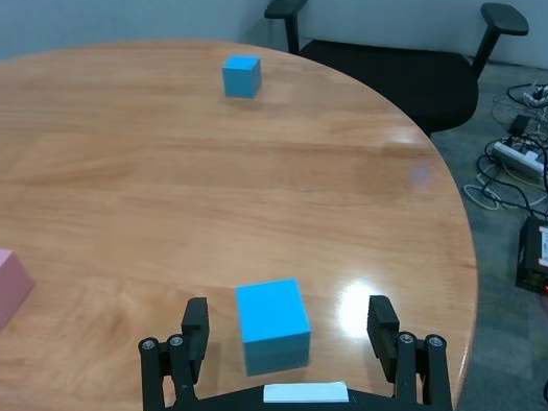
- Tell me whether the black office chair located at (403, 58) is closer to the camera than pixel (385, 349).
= No
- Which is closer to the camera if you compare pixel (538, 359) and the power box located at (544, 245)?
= pixel (538, 359)
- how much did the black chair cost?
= can't tell from the photo
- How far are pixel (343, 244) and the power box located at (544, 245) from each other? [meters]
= 1.145
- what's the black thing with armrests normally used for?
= sitting on
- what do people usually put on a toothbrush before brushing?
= toothpaste
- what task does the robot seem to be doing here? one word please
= grasping
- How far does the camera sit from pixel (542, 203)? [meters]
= 1.405
